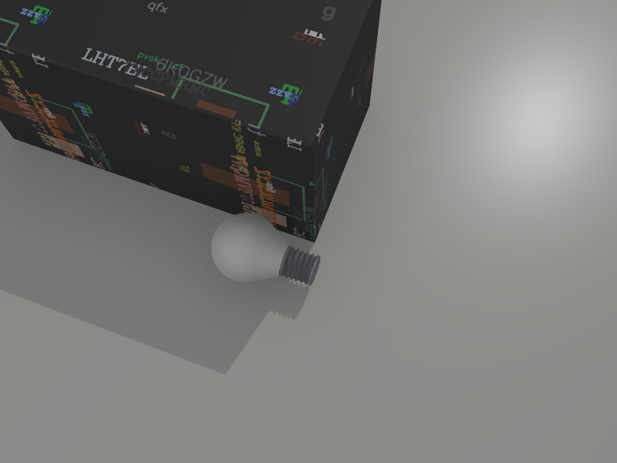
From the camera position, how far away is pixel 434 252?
302 mm

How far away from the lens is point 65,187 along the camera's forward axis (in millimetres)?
314

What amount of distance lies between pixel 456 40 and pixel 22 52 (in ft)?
0.592

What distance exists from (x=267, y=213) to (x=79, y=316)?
80mm

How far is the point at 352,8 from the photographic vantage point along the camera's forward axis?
0.822 feet

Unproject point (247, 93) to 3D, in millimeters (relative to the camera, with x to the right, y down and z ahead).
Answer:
(-19, -42, 239)

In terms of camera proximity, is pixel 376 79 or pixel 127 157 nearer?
pixel 127 157

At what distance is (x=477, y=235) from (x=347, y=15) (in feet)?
0.339

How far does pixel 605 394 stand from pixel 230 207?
0.502 feet

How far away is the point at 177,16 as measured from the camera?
25.0 centimetres

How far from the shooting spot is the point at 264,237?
280 mm

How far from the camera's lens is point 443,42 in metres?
0.338

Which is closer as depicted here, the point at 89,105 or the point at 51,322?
the point at 89,105

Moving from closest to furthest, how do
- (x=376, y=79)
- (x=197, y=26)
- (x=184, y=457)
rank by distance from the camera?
1. (x=197, y=26)
2. (x=184, y=457)
3. (x=376, y=79)

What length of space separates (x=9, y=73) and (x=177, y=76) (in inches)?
2.53

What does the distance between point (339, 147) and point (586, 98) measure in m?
0.116

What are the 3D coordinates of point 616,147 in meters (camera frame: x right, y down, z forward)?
(0.125, -0.034, 0.318)

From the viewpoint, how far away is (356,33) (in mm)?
247

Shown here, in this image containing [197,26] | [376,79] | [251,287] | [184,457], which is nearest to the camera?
[197,26]

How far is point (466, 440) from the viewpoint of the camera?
0.902 ft

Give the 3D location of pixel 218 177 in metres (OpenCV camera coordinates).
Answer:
(-0.032, -0.019, 0.279)

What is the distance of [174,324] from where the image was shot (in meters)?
0.292

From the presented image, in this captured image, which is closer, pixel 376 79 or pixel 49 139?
pixel 49 139
